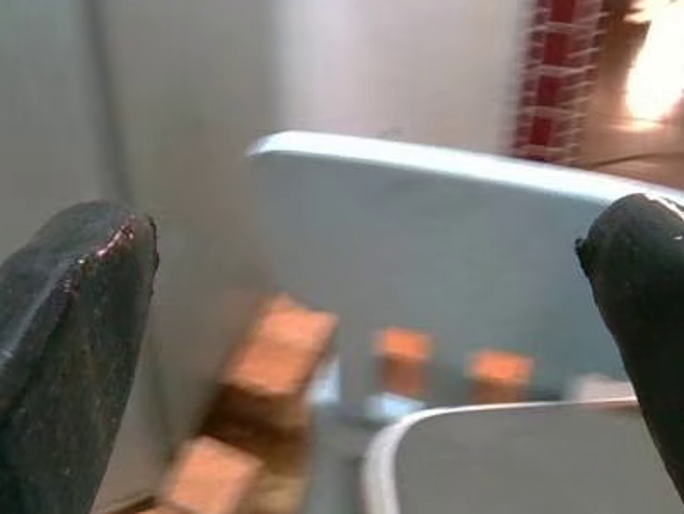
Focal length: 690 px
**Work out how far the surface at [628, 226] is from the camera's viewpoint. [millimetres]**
93 millimetres.

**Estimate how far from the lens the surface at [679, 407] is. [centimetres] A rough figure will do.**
8 centimetres.

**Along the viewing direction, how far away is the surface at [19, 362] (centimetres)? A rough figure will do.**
6 centimetres.

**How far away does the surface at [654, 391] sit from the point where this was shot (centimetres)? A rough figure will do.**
9 centimetres.

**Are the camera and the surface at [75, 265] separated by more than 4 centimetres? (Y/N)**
Y.

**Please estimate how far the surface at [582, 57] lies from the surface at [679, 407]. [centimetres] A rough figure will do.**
75 centimetres.

